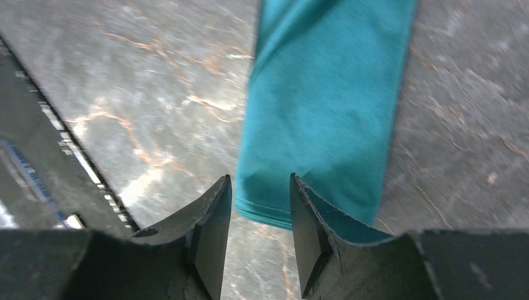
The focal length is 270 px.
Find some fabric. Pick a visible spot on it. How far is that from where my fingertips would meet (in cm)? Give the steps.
Where the fingertips would meet: pixel (260, 181), depth: about 15.0 cm
Fabric: pixel (331, 47), depth: about 15.6 cm
Ahead = object depth - fingertip depth = 15.6 - 15.0 = 0.6 cm
Right of the fingertips: about 4.1 cm
Down from the fingertips: about -7.7 cm
Straight-line distance = sqrt(ahead^2 + right^2 + down^2) = sqrt(0.6^2 + 4.1^2 + (-7.7)^2) = 8.7 cm
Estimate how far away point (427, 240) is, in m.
0.03
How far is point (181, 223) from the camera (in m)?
0.08
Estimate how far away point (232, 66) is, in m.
0.18
